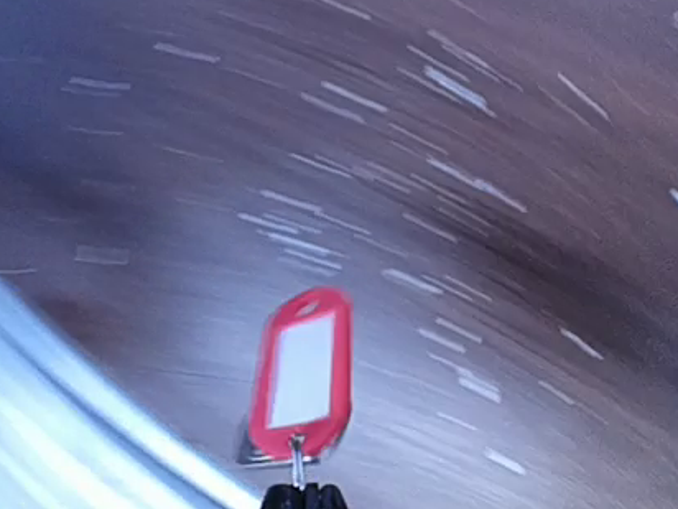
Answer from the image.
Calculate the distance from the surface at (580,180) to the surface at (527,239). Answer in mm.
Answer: 30 mm
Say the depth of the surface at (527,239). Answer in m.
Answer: 0.202 m
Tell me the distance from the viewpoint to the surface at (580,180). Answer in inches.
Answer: 7.8 in
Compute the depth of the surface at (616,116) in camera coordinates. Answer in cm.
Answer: 19.3 cm
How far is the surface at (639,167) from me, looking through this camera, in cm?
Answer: 19.1 cm
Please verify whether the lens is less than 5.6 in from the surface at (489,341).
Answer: No
